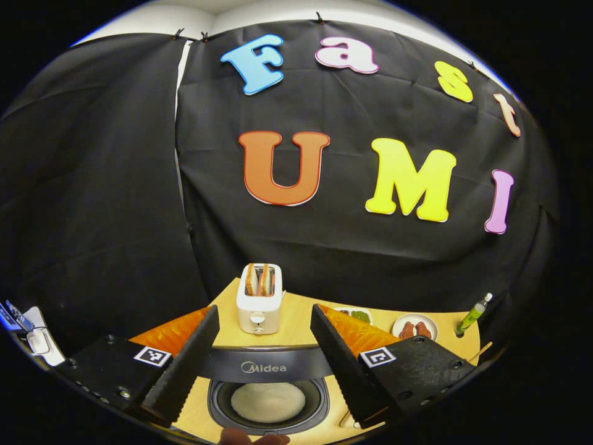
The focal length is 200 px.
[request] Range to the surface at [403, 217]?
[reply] It's about 61.6 cm away.
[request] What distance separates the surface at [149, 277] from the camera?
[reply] Roughly 62.1 cm from the viewpoint.
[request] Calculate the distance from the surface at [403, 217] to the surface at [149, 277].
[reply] I'd say 101.2 cm.
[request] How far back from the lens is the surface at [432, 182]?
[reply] 54.7 cm from the camera.
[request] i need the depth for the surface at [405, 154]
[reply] That's 54.0 cm.
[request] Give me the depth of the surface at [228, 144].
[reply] It's 61.8 cm away.
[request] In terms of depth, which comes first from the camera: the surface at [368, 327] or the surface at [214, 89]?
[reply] Closer: the surface at [368, 327]
